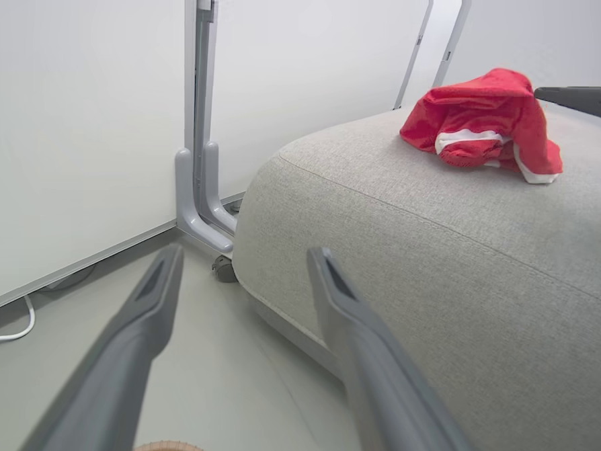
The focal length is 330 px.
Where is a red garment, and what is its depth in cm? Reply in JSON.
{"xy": [474, 123], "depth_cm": 36.5}
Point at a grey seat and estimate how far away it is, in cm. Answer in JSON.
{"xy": [519, 276], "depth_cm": 28.7}
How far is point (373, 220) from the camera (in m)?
0.360
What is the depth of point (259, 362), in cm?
56.1
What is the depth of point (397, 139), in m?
0.459
